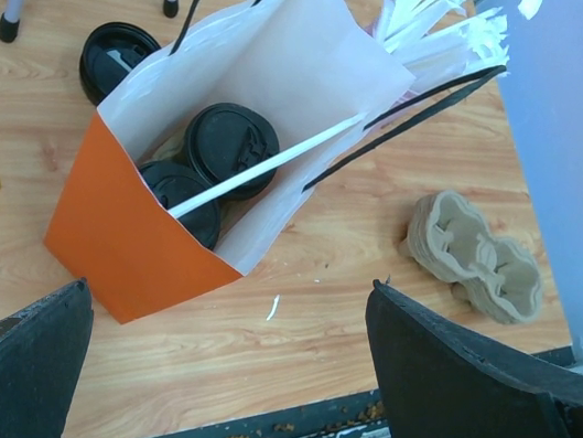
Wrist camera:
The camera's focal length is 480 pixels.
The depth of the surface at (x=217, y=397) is 48cm.
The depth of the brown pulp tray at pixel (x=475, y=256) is 65cm.
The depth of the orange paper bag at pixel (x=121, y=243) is 30cm.
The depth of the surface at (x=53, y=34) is 50cm.
